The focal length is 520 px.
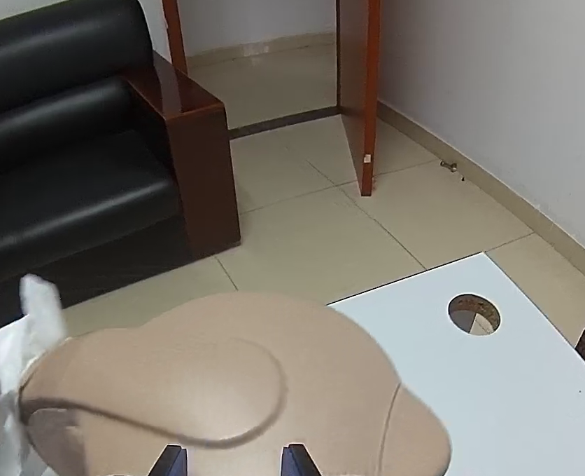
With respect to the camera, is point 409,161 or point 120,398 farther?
point 409,161

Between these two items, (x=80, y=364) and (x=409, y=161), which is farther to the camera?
(x=409, y=161)

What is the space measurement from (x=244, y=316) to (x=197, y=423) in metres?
0.082

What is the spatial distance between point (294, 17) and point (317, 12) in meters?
0.164

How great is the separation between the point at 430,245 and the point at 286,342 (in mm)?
1881

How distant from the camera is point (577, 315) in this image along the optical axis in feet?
5.556

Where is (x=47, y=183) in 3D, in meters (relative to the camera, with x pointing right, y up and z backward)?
(-0.862, 0.223, -1.718)

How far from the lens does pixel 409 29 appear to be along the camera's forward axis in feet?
8.108

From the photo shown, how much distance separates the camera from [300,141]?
269.7cm

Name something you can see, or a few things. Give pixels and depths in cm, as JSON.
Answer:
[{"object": "kettle", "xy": [204, 373], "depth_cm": 18.0}, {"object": "tissue", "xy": [28, 337], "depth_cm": 26.7}, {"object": "open wooden door", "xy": [361, 29], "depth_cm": 204.8}, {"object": "white table", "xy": [553, 415], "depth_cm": 46.0}]

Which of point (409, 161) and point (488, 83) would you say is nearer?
point (488, 83)

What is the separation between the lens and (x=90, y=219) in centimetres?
161.6

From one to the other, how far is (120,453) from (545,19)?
206.2 centimetres

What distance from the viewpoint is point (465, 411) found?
0.469m

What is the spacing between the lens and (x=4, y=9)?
5.976 feet

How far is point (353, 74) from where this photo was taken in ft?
7.737

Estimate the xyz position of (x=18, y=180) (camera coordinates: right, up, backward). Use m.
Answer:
(-1.003, 0.250, -1.751)

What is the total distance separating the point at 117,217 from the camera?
166.2 centimetres
